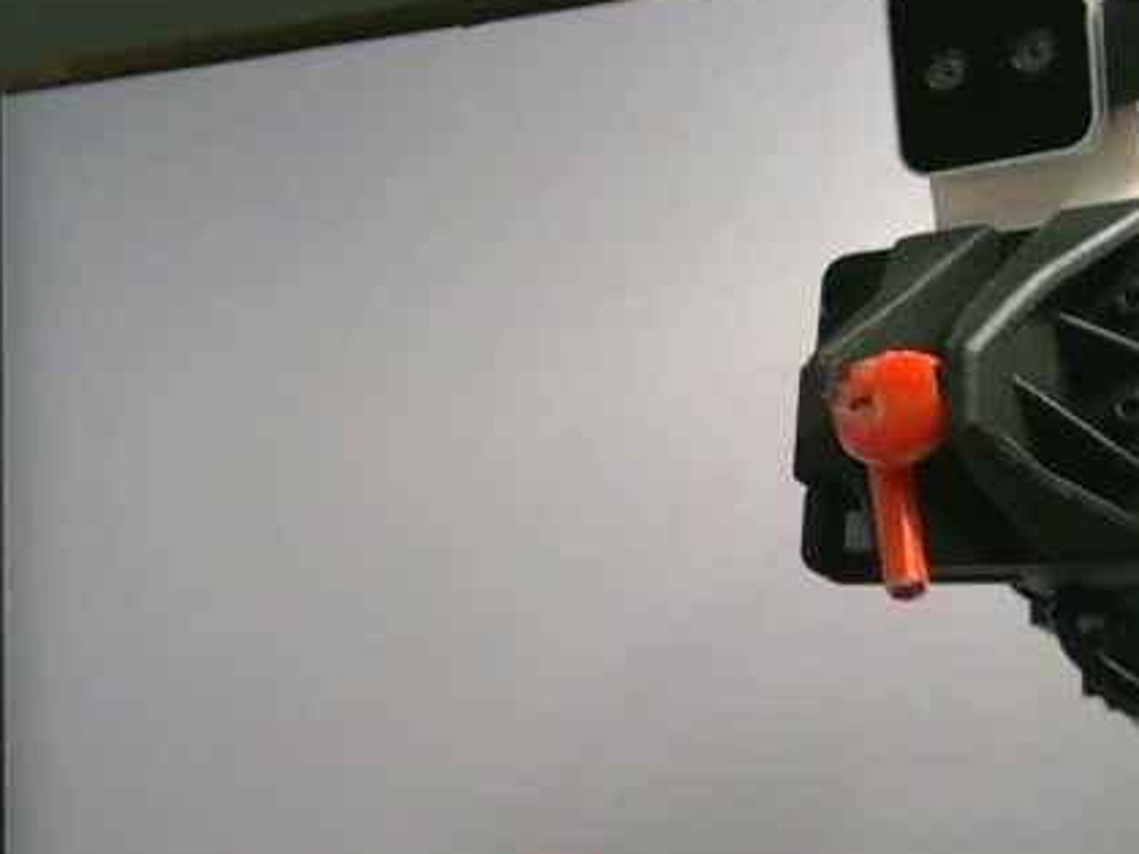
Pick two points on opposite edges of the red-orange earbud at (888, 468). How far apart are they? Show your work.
Physical size ~ 3.1 cm
Opposite edges: (888, 352), (888, 588)
Size in pixels = 588 - 352 = 236 px
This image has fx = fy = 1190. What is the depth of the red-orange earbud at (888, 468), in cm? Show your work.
Depth = focal length * physical size / size in pixels = 1190 * 3.1 / 236 = 15.6 cm
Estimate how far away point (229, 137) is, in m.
0.854
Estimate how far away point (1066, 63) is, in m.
0.234
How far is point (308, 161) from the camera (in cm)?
84.0
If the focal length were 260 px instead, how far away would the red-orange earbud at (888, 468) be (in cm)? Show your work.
Depth = focal length * physical size / size in pixels = 260 * 3.1 / 236 = 3.4 cm
